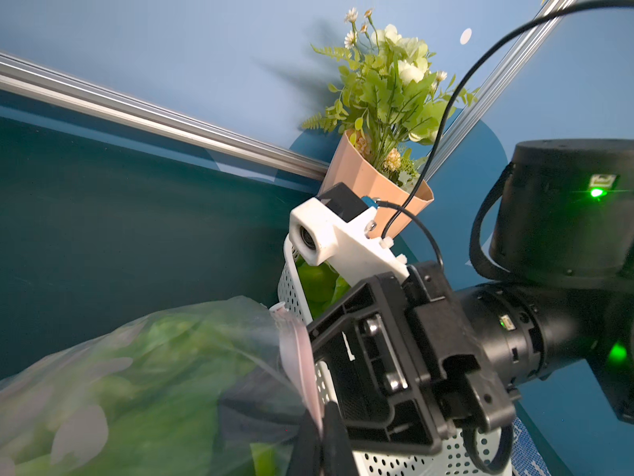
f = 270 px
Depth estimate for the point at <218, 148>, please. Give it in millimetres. 440 mm, roughly.
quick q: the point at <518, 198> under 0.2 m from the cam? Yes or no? Yes.
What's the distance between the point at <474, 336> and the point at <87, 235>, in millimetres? Best guess: 381 mm.
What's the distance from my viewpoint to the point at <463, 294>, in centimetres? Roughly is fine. Roughly 15 cm from the viewpoint.
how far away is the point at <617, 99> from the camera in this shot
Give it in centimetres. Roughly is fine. Its depth is about 48 cm.
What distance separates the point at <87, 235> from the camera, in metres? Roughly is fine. About 0.30 m.
